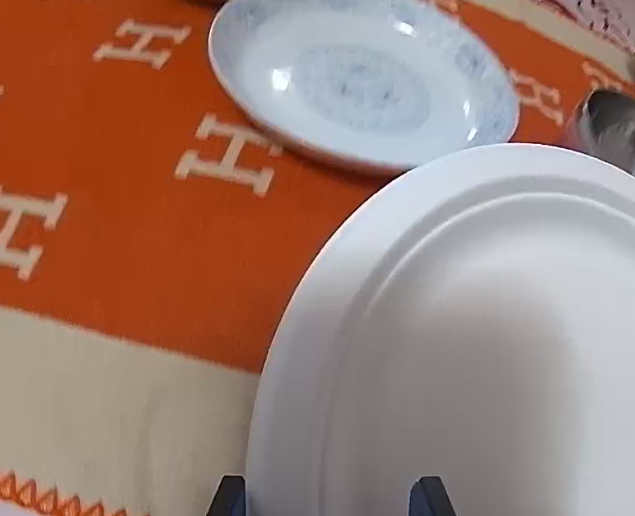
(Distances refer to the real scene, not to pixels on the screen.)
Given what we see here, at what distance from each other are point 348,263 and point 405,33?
0.844ft

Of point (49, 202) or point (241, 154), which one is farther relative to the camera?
point (241, 154)

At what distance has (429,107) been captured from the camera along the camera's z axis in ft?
0.987

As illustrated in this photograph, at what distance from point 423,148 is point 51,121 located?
0.677 ft

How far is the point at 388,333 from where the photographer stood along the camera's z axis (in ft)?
0.474

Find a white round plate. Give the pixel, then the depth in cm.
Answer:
(527,431), 15.2 cm

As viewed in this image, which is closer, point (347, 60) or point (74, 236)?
point (74, 236)

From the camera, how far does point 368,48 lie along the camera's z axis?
0.318 meters

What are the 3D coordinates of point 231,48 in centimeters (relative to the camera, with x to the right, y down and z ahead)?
(-4.8, -12.2, 27.0)

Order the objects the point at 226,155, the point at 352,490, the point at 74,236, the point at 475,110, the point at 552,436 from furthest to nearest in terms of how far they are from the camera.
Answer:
the point at 475,110 > the point at 226,155 > the point at 74,236 > the point at 552,436 > the point at 352,490

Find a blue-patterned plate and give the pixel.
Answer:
[362,70]

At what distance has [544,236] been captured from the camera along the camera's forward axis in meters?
0.170

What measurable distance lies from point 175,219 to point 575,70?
377 mm

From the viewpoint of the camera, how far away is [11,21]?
0.290m

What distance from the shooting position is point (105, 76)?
0.270 m

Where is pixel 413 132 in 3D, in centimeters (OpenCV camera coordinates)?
(5.4, -7.4, 28.5)

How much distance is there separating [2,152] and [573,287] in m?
0.276

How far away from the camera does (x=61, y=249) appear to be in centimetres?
21.0

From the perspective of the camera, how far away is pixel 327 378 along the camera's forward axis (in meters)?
0.128
